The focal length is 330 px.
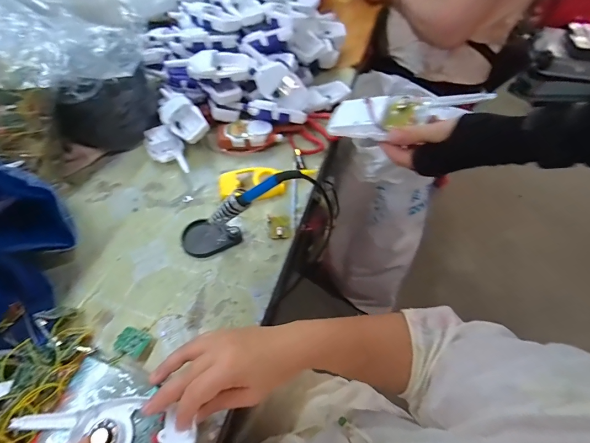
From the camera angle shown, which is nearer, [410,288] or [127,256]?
[127,256]

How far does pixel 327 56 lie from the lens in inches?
29.04

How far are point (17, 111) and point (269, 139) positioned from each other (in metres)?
0.39

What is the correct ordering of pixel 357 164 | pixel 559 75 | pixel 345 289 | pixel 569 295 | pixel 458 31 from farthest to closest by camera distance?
pixel 559 75 > pixel 569 295 > pixel 345 289 > pixel 458 31 > pixel 357 164

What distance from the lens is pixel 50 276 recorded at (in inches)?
18.07

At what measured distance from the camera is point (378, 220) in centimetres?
89.8

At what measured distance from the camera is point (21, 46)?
36.7cm

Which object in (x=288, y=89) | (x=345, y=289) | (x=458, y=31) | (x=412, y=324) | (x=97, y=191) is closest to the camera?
(x=412, y=324)

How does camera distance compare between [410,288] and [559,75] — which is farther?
[559,75]

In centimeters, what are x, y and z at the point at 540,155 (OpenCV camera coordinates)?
(20.1, -5.4, 29.5)

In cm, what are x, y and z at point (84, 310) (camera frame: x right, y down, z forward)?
(-29.7, 12.6, 42.8)

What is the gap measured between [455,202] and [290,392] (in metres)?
1.05

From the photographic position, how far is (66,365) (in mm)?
366

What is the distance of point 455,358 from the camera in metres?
0.31

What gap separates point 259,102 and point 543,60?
6.168 feet

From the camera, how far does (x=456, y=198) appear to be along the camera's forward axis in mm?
1272

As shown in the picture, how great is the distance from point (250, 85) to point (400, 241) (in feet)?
2.03

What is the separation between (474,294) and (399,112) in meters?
1.34

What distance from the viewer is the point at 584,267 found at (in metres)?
1.16

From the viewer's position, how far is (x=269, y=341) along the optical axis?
30.4 centimetres

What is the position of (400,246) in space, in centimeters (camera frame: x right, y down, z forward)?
(30.6, 7.6, 100.2)

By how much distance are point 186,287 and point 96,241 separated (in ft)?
0.60

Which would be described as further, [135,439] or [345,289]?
[345,289]
